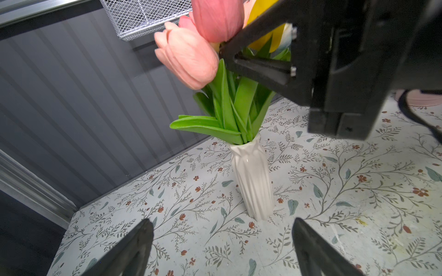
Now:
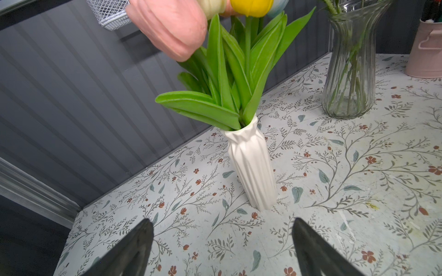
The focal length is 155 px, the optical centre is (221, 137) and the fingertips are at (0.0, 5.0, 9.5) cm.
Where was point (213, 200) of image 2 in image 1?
[212, 208]
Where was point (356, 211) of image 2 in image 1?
[346, 226]
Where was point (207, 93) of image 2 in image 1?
[213, 116]
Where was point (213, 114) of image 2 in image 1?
[219, 135]
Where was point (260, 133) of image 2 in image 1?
[261, 148]
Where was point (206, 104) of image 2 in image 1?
[212, 129]
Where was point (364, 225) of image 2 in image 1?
[353, 240]
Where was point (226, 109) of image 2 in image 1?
[230, 131]
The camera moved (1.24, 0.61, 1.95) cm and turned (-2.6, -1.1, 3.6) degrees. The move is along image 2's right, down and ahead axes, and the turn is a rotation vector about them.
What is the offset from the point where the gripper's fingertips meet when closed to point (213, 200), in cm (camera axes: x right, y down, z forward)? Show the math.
Match in image 1: (212, 208)
Lens distortion: small
With the camera's turn undone = (212, 208) rotated by (2.6, 1.1, -3.6) degrees = (219, 200)
Disparity in x = 219 − 213 = 6 px, too small to triangulate
Depth ≈ 34.8 cm
Right of the camera ≈ -1.7 cm
Down from the camera ≈ 13.2 cm
From the fingertips = (right, down, depth) − fingertips = (-1.7, 13.2, 34.8) − (0.0, 5.0, 9.5) = (-1.7, 8.2, 25.3) cm
Is that point where the fingertips would close? no
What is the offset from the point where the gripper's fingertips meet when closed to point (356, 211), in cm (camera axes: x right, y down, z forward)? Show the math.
Match in image 1: (346, 226)
Lens distortion: small
With the camera's turn undone = (346, 226) rotated by (2.6, 1.1, -3.6) degrees = (353, 210)
Disparity in x = 353 − 356 = -3 px, too small to triangulate
Depth ≈ 24.1 cm
Right of the camera ≈ 21.1 cm
Down from the camera ≈ 10.7 cm
From the fingertips = (right, down, depth) − fingertips = (21.1, 10.7, 24.1) − (0.0, 5.0, 9.5) = (21.1, 5.7, 14.6) cm
Is that point where the fingertips would close? no
